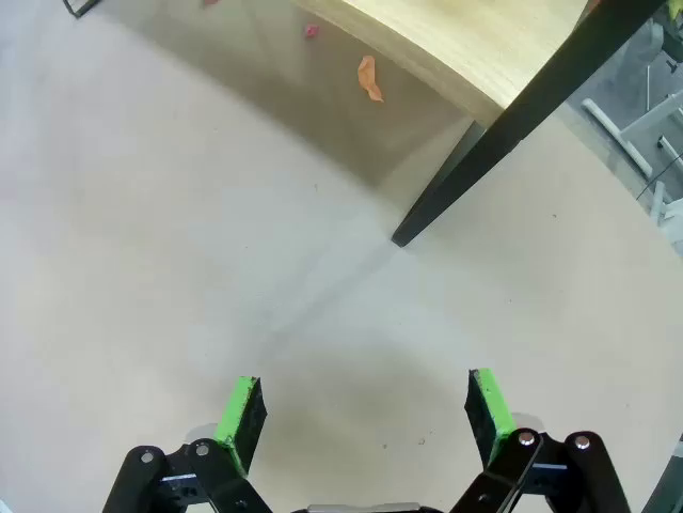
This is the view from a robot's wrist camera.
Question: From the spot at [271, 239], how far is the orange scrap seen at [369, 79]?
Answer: About 146 mm.

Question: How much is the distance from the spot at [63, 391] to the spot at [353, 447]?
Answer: About 225 mm.

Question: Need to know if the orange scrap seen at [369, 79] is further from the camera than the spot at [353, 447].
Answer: Yes.

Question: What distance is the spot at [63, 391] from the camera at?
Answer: About 243 mm.

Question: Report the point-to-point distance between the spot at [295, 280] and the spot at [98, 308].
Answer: About 150 mm.

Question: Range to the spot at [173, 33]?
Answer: About 289 mm.

